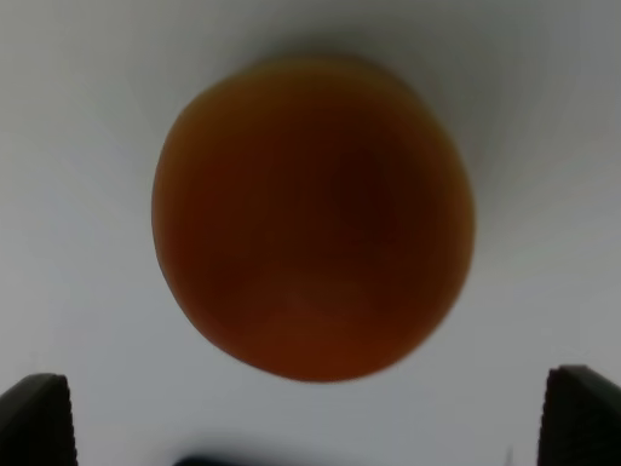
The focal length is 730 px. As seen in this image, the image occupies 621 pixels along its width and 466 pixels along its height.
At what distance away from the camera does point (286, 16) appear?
15.8 cm

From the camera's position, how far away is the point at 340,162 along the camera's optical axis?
0.124m

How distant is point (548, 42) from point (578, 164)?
1.09 inches

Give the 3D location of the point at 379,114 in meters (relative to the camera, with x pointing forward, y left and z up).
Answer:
(0.126, -0.012, 0.020)

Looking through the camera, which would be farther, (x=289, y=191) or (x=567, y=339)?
(x=567, y=339)

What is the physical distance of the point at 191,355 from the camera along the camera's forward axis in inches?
7.61

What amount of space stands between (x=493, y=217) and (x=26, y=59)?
0.113m

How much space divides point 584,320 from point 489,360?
24 mm

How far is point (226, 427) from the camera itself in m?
0.201

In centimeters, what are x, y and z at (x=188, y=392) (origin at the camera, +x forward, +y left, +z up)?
(19.8, 3.3, -4.3)

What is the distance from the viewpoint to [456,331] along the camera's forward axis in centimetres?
18.2

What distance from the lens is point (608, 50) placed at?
155mm

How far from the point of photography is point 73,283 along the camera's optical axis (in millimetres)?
189

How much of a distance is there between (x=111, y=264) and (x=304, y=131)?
0.082 metres

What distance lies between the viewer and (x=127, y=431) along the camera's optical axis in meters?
0.205

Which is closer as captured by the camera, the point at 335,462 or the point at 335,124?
the point at 335,124

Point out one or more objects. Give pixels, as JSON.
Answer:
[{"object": "peach", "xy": [312, 216]}]

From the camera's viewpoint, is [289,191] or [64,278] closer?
[289,191]
